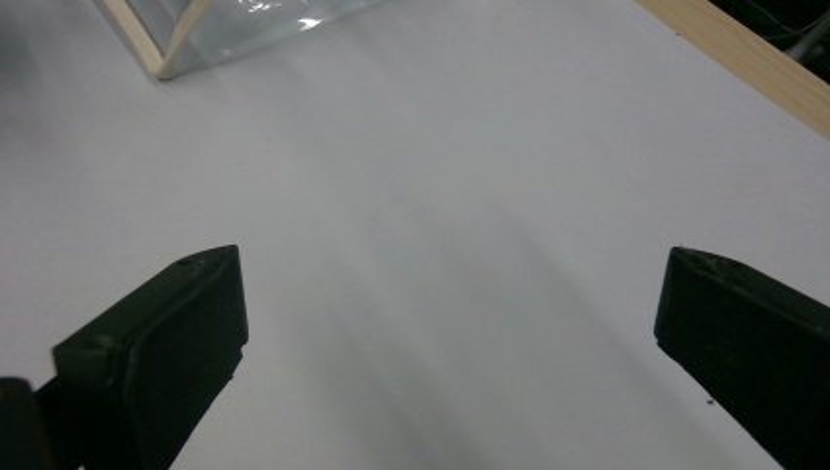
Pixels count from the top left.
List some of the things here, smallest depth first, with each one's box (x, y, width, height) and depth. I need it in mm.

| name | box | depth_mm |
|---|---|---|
| wooden frame | [104, 0, 109, 80] | 244 |
| wooden frame | [638, 0, 192, 139] | 344 |

